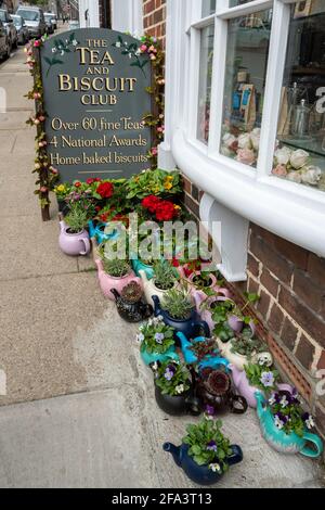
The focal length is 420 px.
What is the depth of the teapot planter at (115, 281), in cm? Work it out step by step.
Endpoints: (98, 279), (140, 279)
True size ≈ 27.4 cm
Size in the image = 140 - 98 = 42 px
Distance = focal length * true size / size in the image = 420 * 27.4 / 42 = 274.0 cm
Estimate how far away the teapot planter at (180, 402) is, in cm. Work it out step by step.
Endpoints: (155, 397), (200, 406)
True size ≈ 20.9 cm
Size in the image = sqrt((200 - 155)^2 + (406 - 397)^2) = 46 px
Distance = focal length * true size / size in the image = 420 * 20.9 / 46 = 190.8 cm
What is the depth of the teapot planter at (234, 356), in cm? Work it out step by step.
Endpoints: (216, 338), (245, 365)
True size ≈ 19.3 cm
Size in the image = sqrt((245 - 216)^2 + (365 - 338)^2) = 40 px
Distance = focal length * true size / size in the image = 420 * 19.3 / 40 = 202.7 cm
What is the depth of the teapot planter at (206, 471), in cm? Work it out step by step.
Endpoints: (163, 449), (242, 451)
True size ≈ 30.1 cm
Size in the image = sqrt((242 - 163)^2 + (451 - 449)^2) = 79 px
Distance = focal length * true size / size in the image = 420 * 30.1 / 79 = 160.0 cm
